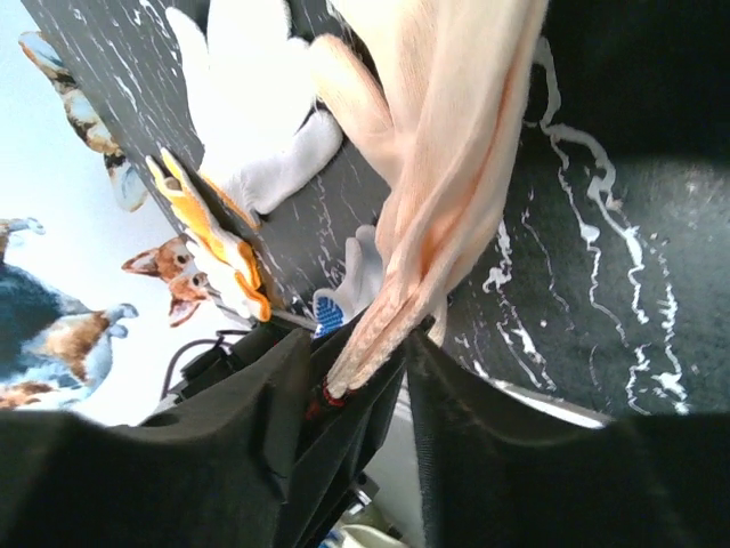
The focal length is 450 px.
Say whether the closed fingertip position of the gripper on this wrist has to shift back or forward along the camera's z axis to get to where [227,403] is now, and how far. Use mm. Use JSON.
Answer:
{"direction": "back", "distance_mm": 67}

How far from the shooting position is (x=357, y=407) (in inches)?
6.12

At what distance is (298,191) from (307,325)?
0.656 feet

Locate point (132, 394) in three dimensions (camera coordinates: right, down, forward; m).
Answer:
(-0.412, 0.204, 0.785)

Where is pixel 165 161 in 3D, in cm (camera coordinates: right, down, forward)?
(-23.1, -13.6, 51.4)

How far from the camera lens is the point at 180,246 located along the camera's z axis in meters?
0.817

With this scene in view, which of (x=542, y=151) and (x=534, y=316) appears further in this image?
(x=534, y=316)

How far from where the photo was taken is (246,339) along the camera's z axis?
56.8cm

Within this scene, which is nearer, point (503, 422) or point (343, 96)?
point (503, 422)

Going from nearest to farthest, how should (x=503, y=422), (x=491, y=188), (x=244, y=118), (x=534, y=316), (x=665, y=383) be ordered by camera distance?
(x=503, y=422) → (x=491, y=188) → (x=665, y=383) → (x=534, y=316) → (x=244, y=118)

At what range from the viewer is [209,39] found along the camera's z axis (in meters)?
0.269

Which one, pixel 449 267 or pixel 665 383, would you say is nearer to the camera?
pixel 449 267

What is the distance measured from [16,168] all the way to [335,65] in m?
0.713

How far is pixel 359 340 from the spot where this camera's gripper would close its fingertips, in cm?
0.1

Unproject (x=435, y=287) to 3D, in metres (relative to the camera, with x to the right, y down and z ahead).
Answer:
(0.021, 0.002, 0.136)

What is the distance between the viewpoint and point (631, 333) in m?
0.174

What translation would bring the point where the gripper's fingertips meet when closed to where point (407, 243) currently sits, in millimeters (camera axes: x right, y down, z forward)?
(15, -30, -17)

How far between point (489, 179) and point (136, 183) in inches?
31.00

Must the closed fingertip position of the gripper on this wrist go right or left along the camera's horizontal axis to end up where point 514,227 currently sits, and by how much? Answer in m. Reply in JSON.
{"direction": "right", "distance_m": 0.065}

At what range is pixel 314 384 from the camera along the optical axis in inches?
6.22

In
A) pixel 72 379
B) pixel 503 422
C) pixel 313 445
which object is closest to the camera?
pixel 503 422

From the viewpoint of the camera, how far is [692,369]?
16.3 cm

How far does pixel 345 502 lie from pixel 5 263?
2.398 ft

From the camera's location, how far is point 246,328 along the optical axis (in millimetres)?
779

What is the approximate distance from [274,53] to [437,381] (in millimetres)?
204

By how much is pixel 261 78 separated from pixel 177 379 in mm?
707

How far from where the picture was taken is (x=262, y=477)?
8.0 centimetres
